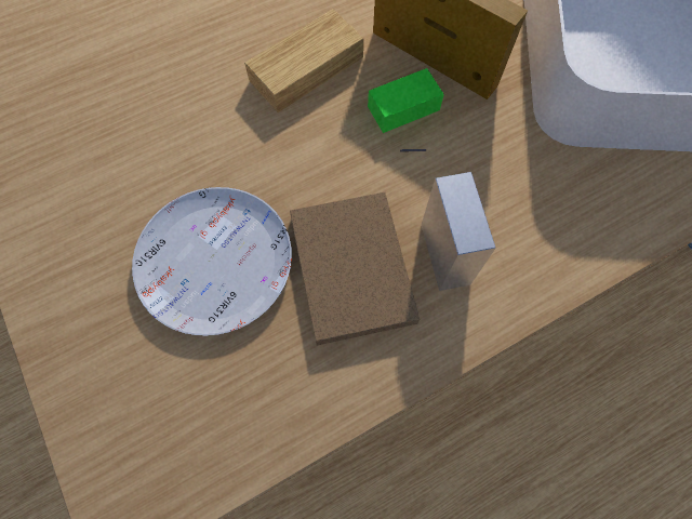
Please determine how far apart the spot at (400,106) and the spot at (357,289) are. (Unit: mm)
About 247 millimetres
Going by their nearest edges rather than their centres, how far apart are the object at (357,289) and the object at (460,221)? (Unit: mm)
About 35 millimetres
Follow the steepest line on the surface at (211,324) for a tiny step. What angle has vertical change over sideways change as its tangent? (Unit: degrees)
About 26 deg
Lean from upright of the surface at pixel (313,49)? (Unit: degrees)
About 90 deg
